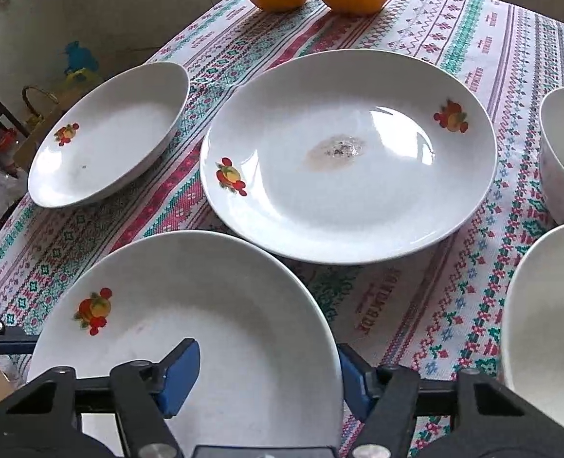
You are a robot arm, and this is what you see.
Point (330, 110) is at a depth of 10.4 in.
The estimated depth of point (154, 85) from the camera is 12.7 in.
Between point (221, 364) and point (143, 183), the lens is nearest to point (221, 364).
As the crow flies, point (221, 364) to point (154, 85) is 11.1 in.
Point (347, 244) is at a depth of 7.6 in.
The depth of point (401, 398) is 2.9 in.
